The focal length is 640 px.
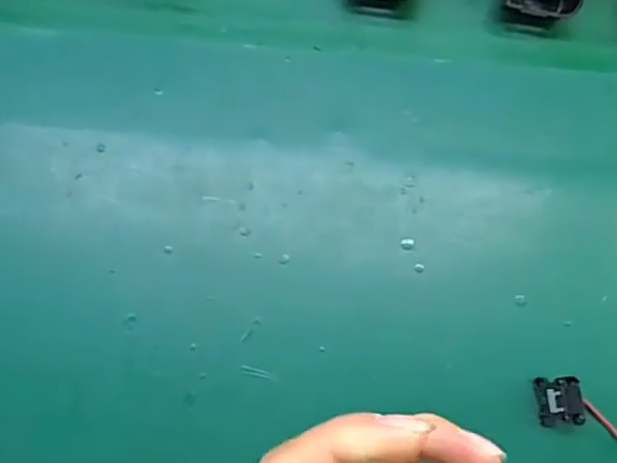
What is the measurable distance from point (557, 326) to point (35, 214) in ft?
0.803

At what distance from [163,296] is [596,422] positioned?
0.664ft

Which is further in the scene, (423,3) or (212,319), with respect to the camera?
(423,3)

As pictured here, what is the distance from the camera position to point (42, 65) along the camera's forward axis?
33.6 centimetres

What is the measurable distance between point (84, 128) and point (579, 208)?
236 mm

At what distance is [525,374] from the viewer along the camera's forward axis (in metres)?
0.275

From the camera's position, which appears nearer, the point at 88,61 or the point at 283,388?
the point at 283,388

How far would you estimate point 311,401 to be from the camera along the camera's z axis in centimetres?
28.4

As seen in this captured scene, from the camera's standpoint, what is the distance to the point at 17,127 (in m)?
0.324

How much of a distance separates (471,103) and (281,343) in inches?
5.75

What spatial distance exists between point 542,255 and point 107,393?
0.207 metres

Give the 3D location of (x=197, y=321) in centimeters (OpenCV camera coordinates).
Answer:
(-4.9, 4.1, 29.7)

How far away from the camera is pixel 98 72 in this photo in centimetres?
33.3

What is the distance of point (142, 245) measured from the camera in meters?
0.307

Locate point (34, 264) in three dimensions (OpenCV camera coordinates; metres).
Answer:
(-0.122, 0.017, 0.311)

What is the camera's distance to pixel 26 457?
29.7cm

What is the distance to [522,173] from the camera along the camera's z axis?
0.975 feet

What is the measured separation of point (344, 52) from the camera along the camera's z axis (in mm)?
330

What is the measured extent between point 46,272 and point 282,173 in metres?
0.116

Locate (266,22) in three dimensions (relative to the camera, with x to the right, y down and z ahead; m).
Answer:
(-0.019, -0.106, 0.343)
